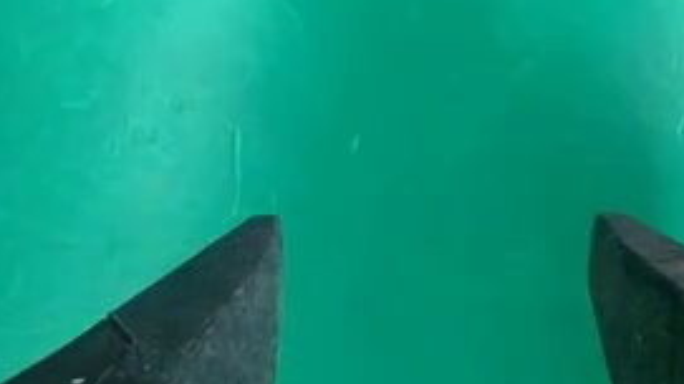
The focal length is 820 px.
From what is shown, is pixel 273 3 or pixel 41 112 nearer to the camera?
pixel 41 112

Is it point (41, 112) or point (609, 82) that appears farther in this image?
point (609, 82)

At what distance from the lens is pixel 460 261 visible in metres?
0.37

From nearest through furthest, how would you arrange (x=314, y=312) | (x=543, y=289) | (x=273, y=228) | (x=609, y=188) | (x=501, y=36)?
(x=273, y=228), (x=314, y=312), (x=543, y=289), (x=609, y=188), (x=501, y=36)

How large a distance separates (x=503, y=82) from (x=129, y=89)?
194 millimetres

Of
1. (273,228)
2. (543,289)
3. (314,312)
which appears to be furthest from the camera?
(543,289)

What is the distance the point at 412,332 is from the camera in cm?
34.9

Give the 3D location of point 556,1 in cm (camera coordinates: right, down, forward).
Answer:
(12.9, -11.5, 48.3)

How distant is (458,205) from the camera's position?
388 millimetres

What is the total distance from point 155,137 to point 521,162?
178 mm

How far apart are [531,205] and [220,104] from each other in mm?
156

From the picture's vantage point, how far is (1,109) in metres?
0.36

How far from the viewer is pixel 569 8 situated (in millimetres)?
483

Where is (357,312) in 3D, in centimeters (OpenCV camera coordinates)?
(0.7, 4.9, 34.9)

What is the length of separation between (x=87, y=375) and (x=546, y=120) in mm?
389

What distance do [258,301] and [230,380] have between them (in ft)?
0.04

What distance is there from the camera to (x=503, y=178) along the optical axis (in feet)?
1.32

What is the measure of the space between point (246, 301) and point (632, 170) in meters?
0.38

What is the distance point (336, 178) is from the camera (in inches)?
15.02

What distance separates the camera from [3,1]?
1.283 ft

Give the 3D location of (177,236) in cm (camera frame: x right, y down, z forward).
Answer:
(-6.8, 1.8, 34.8)

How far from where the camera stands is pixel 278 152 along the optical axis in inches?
15.01

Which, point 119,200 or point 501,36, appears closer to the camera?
point 119,200
